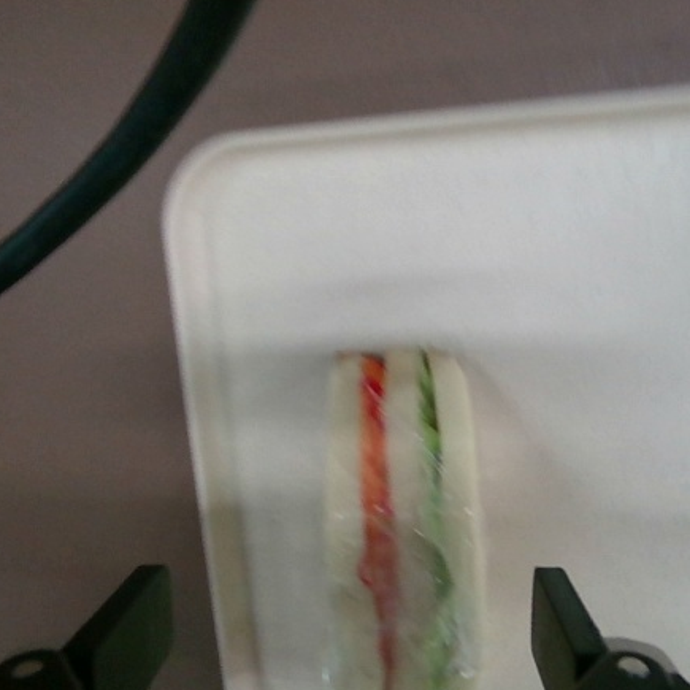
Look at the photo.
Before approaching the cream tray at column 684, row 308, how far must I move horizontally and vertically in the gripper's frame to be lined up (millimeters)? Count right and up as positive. (108, 68)
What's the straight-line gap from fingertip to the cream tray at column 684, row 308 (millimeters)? 138
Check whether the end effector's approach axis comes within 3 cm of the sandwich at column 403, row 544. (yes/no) Yes.
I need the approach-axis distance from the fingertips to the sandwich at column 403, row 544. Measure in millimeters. 20
